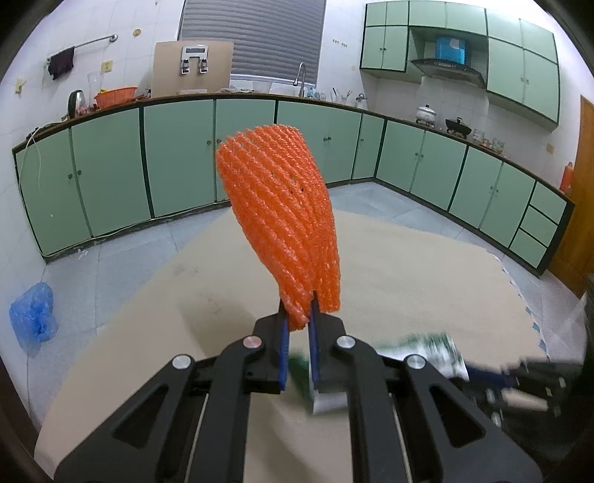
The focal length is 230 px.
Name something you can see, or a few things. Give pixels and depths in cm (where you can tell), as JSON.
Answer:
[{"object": "orange foam net sleeve", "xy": [282, 219]}, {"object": "beige counter", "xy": [426, 267], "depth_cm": 31.5}]

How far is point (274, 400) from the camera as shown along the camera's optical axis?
148mm

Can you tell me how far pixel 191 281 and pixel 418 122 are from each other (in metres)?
2.644

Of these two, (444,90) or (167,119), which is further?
(444,90)

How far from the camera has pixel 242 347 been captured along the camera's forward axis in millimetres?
77

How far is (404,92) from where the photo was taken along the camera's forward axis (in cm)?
219.6

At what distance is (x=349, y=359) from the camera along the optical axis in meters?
0.073

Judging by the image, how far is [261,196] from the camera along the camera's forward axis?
113 millimetres

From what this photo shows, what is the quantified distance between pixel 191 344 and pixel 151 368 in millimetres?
47

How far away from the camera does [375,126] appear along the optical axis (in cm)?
205.0

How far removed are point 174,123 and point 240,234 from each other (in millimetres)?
1132

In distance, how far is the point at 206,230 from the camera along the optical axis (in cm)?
34.2

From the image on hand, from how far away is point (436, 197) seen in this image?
6.349 ft

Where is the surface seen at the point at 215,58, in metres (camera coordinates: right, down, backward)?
(-0.561, -1.245, -1.083)

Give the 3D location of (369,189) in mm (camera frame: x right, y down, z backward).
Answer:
(737, -569, -2258)

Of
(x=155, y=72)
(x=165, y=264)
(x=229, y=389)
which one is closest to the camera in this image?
(x=229, y=389)

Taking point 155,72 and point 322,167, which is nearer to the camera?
point 155,72

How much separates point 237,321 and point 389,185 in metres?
2.496
